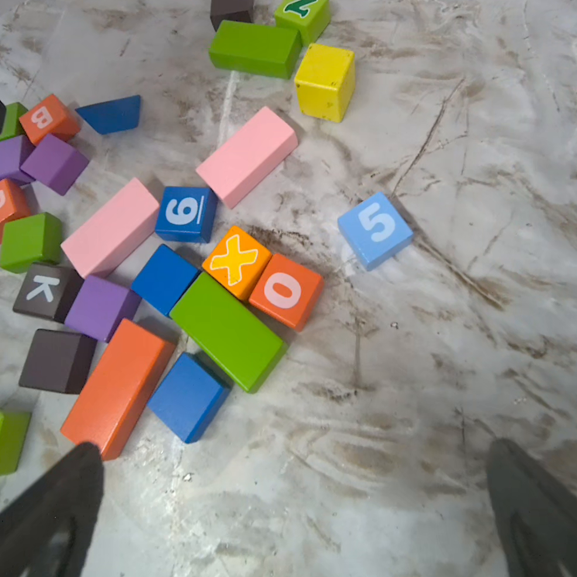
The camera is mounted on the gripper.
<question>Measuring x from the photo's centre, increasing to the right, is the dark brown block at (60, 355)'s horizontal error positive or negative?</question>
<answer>Negative.</answer>
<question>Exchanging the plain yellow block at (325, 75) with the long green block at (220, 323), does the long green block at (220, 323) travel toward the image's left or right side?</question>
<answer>Right.</answer>
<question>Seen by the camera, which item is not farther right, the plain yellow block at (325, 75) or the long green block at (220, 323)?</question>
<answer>The long green block.</answer>
